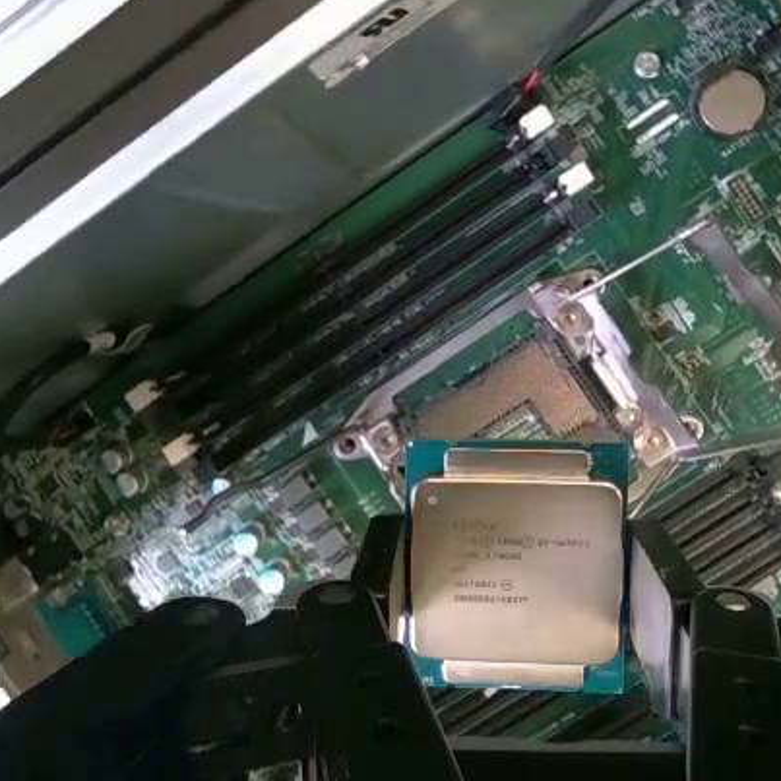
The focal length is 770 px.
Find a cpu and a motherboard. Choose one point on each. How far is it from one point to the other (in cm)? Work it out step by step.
Cpu: pixel (512, 561), depth ≈ 13.8 cm
Motherboard: pixel (770, 181), depth ≈ 24.0 cm
Gap across the image ≈ 12.5 cm
Depth gap = 24.0 - 13.8 = 10.2 cm
Total distance = √(gap across the image² + depth gap²) = √(12.5² + 10.2²) = 16.1 cm
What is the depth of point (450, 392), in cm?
24.5
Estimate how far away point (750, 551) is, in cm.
24.6
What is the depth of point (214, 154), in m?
0.140
